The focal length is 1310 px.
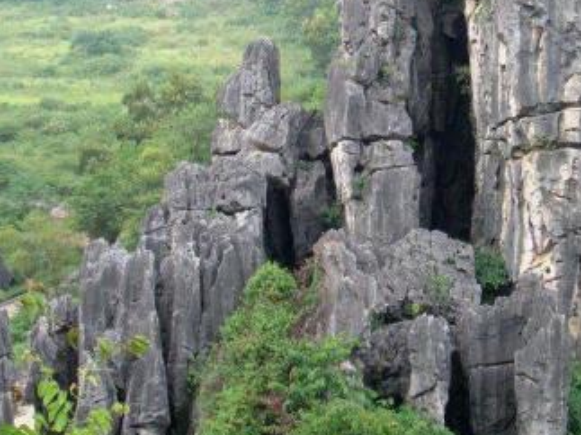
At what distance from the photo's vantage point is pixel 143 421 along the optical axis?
20.6 metres

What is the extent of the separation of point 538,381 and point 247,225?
20.7 ft

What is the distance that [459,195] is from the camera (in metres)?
27.2

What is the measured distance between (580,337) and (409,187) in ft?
13.6

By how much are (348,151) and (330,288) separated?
13.7ft

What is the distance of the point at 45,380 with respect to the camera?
6.16m

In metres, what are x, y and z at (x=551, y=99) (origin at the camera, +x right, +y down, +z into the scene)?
(4.58, -2.07, 22.82)

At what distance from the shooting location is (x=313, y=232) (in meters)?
25.1

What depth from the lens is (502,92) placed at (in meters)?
23.6

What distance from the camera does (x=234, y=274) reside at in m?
22.2

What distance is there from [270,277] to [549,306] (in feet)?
15.4

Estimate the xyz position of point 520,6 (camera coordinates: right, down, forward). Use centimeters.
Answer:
(411, -378, 2317)

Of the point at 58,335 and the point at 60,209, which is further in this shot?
the point at 60,209

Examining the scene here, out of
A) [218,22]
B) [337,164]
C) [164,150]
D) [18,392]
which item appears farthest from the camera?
[218,22]

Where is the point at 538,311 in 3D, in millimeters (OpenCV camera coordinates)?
(3800, 1447, 20050)

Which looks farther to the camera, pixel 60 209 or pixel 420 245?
pixel 60 209

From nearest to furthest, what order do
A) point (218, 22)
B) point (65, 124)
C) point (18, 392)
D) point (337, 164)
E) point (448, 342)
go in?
1. point (18, 392)
2. point (448, 342)
3. point (337, 164)
4. point (65, 124)
5. point (218, 22)

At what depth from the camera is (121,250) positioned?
2176 cm

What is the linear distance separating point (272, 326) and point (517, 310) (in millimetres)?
3844

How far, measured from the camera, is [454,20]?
26.7 m

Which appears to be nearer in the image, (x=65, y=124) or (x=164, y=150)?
(x=164, y=150)

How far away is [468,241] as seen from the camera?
26.2m

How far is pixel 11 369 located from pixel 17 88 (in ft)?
111
